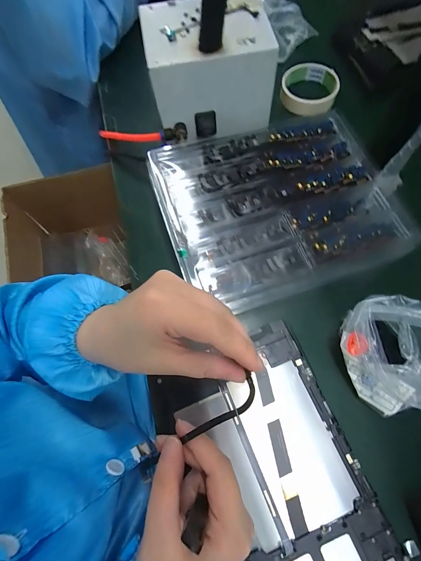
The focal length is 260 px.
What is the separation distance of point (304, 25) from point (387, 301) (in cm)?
48.7

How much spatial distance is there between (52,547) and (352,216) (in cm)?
42.5

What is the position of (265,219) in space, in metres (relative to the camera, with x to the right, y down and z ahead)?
(0.066, -0.069, 0.314)

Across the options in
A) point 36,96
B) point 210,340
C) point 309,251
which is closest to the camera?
point 210,340

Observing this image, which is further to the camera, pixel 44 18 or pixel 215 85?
pixel 44 18

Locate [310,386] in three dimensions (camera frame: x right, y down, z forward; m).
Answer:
(0.101, 0.109, 0.248)

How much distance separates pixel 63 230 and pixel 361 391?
818mm

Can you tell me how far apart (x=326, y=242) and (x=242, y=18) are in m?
0.309

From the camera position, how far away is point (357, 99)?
443mm

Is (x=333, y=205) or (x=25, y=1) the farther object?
(x=25, y=1)

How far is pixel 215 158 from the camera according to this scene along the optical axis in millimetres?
345

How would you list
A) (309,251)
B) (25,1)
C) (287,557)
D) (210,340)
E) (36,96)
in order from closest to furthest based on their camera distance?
(210,340) → (287,557) → (309,251) → (25,1) → (36,96)

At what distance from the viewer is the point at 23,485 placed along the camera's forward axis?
193 mm

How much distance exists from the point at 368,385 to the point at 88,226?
787mm

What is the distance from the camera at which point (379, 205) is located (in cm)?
32.5

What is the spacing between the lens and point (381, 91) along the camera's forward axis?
41.9 centimetres

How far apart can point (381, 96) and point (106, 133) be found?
430 mm

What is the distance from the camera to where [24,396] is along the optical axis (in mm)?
231

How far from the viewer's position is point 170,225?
313 millimetres

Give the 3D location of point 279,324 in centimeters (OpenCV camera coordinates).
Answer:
(7.5, 5.0, 27.4)

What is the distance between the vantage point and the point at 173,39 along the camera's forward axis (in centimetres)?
34.8

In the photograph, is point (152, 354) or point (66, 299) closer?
point (152, 354)

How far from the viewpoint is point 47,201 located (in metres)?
0.700
